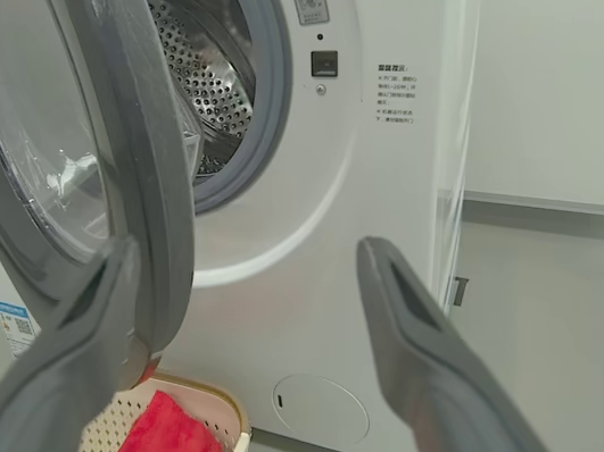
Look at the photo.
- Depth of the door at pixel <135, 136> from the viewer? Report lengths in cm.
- about 26.3 centimetres
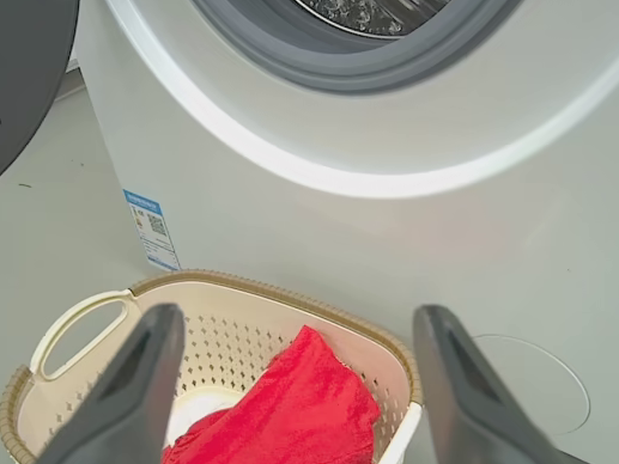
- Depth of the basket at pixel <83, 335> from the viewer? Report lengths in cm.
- about 49.0 centimetres
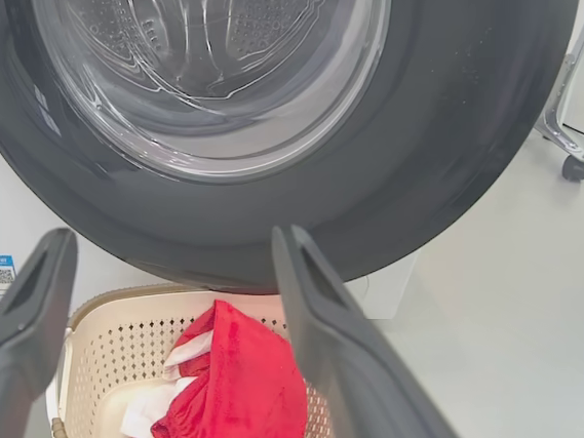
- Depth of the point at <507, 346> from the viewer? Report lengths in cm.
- about 81.3 centimetres
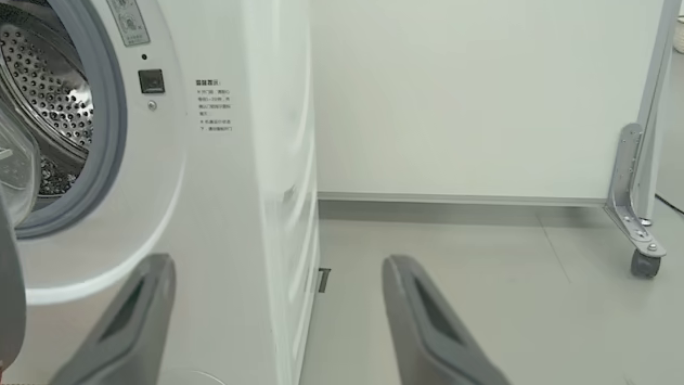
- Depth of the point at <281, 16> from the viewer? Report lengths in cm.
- about 58.4 centimetres
